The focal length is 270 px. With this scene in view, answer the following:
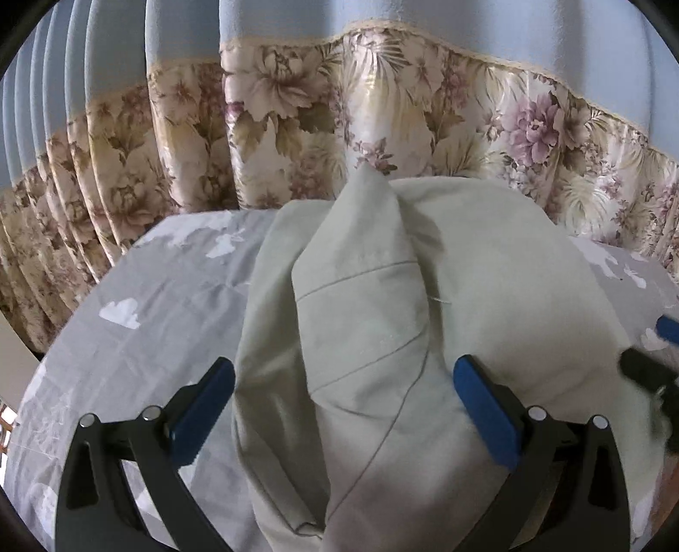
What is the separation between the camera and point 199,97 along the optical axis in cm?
31.5

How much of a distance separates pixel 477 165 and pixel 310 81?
1.005ft

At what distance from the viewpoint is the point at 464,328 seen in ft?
0.38

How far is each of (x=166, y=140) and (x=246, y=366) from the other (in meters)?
0.38

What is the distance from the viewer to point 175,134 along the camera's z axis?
12.00 inches

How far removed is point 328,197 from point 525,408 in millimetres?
441

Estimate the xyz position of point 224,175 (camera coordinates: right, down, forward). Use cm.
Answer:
(-21.0, -18.5, 43.0)

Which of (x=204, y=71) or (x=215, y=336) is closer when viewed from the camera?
(x=215, y=336)

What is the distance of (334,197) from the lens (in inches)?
17.67

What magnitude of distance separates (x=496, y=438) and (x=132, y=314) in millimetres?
288

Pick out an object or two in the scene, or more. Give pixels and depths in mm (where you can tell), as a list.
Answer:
- grey printed sheet [160,307]: 208 mm
- floral curtain [385,125]: 278 mm
- pale beige garment [493,290]

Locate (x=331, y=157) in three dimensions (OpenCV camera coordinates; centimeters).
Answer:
(-1.3, -19.6, 41.1)

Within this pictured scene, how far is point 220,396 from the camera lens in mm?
91

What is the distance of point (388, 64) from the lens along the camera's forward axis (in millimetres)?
227

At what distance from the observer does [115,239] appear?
37.7cm

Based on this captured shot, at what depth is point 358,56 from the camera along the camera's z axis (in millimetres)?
231

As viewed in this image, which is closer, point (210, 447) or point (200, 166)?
point (210, 447)

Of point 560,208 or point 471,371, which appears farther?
point 560,208
